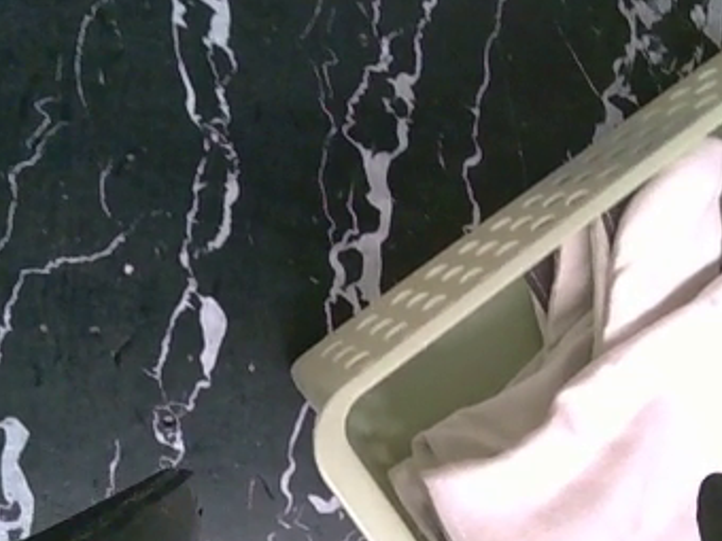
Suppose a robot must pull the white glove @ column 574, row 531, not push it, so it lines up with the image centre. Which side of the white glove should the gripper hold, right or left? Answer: Left
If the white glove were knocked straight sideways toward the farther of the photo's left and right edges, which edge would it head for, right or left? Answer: Left
